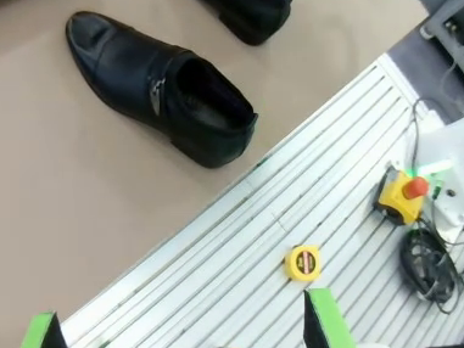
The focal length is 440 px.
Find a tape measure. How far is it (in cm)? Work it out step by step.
Location: (301, 263)
Endpoints: (302, 246), (302, 280)
Apparent span = 280 - 246 = 34 px
Physical span: about 5.6 cm
Distance from the camera = focal length * physical span / apparent span = 440 * 5.6 / 34 = 72.5 cm
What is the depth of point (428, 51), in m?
2.31
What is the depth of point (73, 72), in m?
0.54
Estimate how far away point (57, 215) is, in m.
0.48
